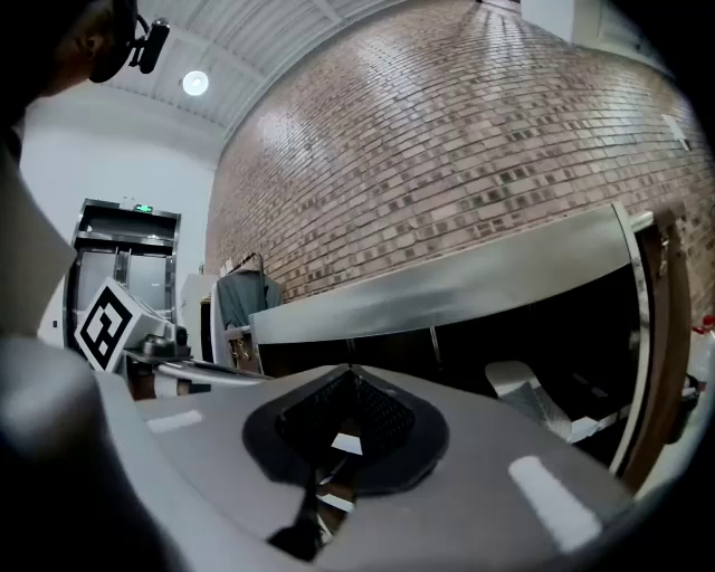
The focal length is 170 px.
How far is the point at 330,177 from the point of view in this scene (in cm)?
96.1

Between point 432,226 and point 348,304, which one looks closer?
point 348,304

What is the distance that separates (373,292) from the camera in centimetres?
22.9

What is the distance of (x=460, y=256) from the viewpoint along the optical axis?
176 millimetres

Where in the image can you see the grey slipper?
(539, 399)

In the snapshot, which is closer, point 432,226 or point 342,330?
point 342,330

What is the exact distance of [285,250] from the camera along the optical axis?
114.8 centimetres

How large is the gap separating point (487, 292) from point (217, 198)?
12.044ft

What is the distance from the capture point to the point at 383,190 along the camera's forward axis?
77.8 cm

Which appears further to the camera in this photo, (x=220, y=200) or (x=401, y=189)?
(x=220, y=200)

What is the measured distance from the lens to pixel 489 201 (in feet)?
1.75

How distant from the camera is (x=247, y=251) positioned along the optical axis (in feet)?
4.83

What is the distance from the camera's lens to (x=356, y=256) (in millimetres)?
845

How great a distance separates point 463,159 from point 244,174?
234.5 cm

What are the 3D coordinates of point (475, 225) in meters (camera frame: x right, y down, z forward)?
(0.485, -0.224, 0.570)

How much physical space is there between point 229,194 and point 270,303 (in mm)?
2083

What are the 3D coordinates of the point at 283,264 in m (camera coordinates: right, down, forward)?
(-0.501, -0.123, 1.155)

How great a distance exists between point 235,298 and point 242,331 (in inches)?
19.28
